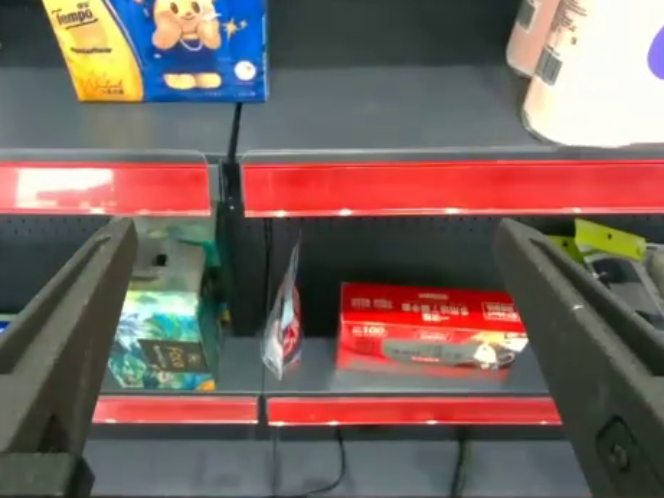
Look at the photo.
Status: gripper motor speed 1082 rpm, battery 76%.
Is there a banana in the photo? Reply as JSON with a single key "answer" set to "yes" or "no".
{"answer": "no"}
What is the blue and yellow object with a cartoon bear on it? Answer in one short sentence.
It is a Tempo-branded package.
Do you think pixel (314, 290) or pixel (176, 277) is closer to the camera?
pixel (176, 277)
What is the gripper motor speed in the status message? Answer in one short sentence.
The gripper motor speed is 1082 rpm.
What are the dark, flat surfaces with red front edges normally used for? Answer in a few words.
Holding and displaying goods
